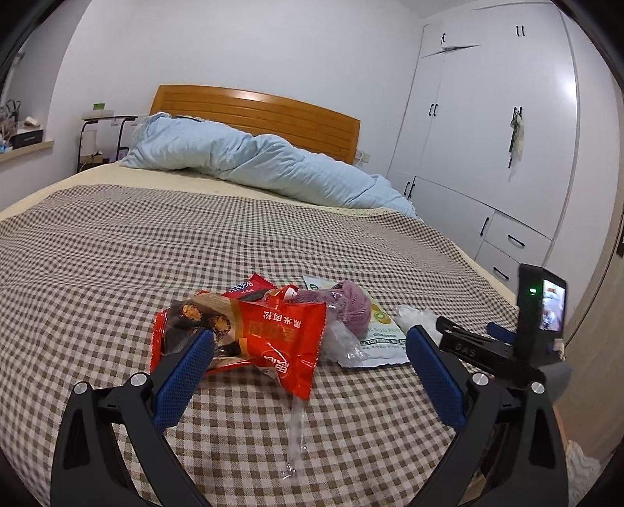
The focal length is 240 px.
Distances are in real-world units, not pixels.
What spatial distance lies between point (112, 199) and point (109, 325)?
0.52 meters

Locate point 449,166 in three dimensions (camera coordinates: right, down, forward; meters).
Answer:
(1.027, -0.700, 1.438)

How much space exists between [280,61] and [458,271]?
6.617 ft

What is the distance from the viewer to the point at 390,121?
194.2 centimetres

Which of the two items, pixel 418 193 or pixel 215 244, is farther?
pixel 418 193

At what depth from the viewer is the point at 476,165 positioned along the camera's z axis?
118.9cm

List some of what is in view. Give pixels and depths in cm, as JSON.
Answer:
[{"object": "red snack wrapper", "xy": [272, 332], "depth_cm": 18.0}]

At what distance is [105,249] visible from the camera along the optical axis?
0.29 metres

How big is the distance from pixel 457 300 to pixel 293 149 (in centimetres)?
77.8

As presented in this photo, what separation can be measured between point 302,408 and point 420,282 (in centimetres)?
41.3

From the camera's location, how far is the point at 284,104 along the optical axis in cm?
163.1

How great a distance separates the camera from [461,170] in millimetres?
1321

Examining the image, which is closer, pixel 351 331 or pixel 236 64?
pixel 351 331

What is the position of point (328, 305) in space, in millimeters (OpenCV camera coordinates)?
(20, 42, 233)

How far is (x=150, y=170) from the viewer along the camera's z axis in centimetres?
91.5

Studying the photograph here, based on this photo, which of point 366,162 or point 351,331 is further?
point 366,162

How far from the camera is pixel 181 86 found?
1324 mm

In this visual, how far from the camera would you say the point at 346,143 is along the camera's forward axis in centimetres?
189.7
